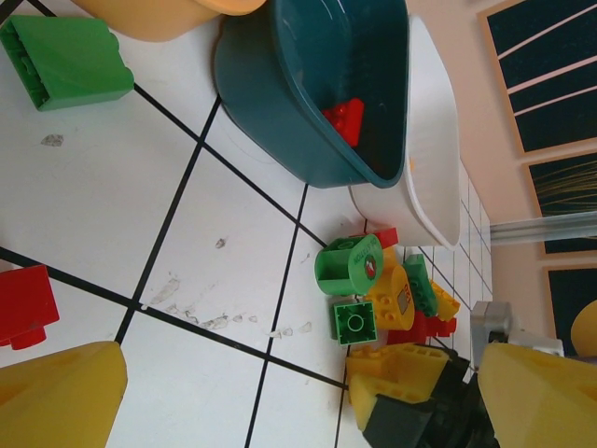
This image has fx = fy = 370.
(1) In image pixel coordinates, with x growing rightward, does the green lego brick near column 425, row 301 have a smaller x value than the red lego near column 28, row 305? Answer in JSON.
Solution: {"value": "no"}
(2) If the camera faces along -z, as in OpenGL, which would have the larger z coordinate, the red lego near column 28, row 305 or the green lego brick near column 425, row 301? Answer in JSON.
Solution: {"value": "the red lego"}
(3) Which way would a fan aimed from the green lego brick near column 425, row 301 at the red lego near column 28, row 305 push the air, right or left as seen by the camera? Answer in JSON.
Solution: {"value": "left"}
